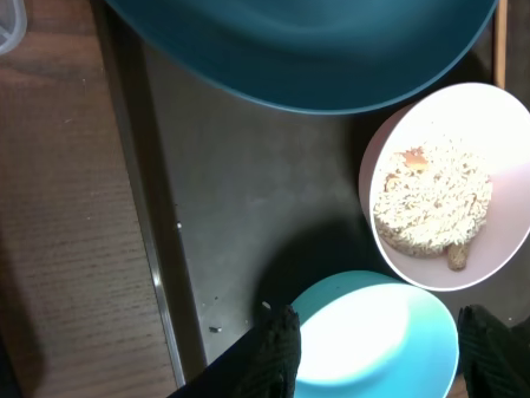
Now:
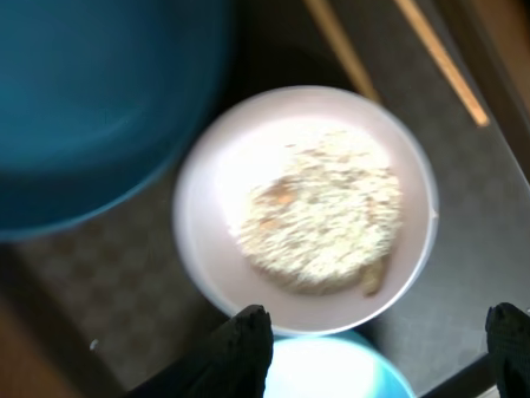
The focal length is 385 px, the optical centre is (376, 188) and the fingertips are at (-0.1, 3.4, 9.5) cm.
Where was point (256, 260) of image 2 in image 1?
[373, 206]
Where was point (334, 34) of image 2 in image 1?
[500, 54]
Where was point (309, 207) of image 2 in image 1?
[433, 181]
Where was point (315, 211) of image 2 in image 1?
[436, 186]
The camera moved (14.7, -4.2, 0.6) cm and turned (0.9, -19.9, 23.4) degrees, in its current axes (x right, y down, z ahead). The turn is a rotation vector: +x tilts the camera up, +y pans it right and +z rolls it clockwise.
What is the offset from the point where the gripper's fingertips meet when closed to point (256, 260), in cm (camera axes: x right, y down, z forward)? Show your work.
Match in image 1: (373, 206)
Lens distortion: small
Without the rotation = (373, 206) rotated by (-0.9, 19.9, -23.4) degrees = (518, 185)
Parallax in x = 518 - 256 = 262 px
Pixels from centre = 518 - 376 = 142 px
Depth = (focal length × move right - pixels from centre × move ahead) / parallax = (385 × 14.7 - 142 × 0.6) / 262 = (5659.5 - 85.2) / 262 = 5574.3 / 262 = 21.3 cm
Right of the camera = (x - centre x) × depth / focal length = (256 - 376) × 21.3 / 385 = -6.6 cm
Down from the camera = (y - centre y) × depth / focal length = (260 - 188) × 21.3 / 385 = 4.0 cm
From the fingertips = (right, down, depth) - fingertips = (-6.6, 4.0, 21.3) - (-0.1, 3.4, 9.5) = (-6.5, 0.6, 11.8) cm
Between the fingers? no
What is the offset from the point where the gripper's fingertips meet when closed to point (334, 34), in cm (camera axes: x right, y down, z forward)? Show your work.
Match in image 1: (500, 54)
Lens distortion: small
Without the rotation = (500, 54) rotated by (-0.9, 19.9, -23.4) degrees = (588, -35)
Parallax in x = 588 - 334 = 254 px
Pixels from centre = 588 - 376 = 212 px
Depth = (focal length × move right - pixels from centre × move ahead) / parallax = (385 × 14.7 - 212 × 0.6) / 254 = (5659.5 - 127.2) / 254 = 5532.3 / 254 = 21.8 cm
Right of the camera = (x - centre x) × depth / focal length = (334 - 376) × 21.8 / 385 = -2.4 cm
Down from the camera = (y - centre y) × depth / focal length = (34 - 188) × 21.8 / 385 = -8.7 cm
From the fingertips = (right, down, depth) - fingertips = (-2.4, -8.7, 21.8) - (-0.1, 3.4, 9.5) = (-2.3, -12.1, 12.3) cm
Between the fingers? no
